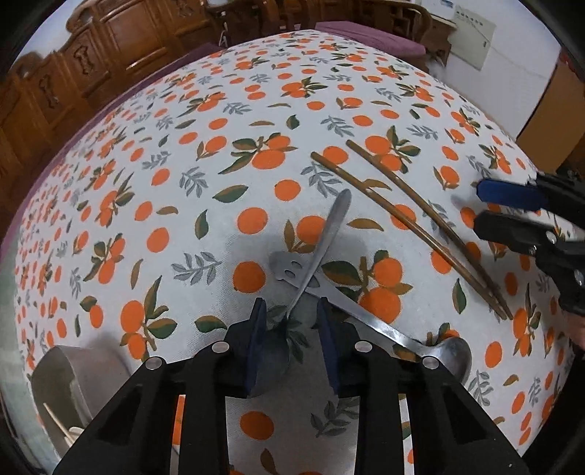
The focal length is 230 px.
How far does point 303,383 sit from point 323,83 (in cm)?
30.7

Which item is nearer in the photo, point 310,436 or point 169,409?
point 169,409

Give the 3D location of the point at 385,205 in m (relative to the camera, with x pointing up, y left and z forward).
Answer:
(0.031, -0.067, 0.149)

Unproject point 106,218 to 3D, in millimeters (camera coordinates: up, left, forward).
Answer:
(31, 189, 170)

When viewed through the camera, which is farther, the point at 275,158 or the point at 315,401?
the point at 275,158

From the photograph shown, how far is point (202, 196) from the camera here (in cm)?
16.6

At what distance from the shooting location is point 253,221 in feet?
0.505

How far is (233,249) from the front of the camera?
0.483 ft

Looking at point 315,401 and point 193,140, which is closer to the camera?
point 315,401

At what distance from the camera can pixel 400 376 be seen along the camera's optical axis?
64 mm

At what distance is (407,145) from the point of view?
0.575 feet

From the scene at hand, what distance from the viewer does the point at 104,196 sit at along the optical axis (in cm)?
18.3

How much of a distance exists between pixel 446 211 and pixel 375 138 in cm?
9.2

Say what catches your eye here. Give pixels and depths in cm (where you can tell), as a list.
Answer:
- table (256, 120): 19.8 cm
- metal container (70, 376)
- long-handled spoon (454, 356): 9.9 cm

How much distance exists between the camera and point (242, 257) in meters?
0.145

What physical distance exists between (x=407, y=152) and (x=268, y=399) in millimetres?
221

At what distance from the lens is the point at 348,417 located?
103 millimetres

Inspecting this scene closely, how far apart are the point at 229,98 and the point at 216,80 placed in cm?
8.1
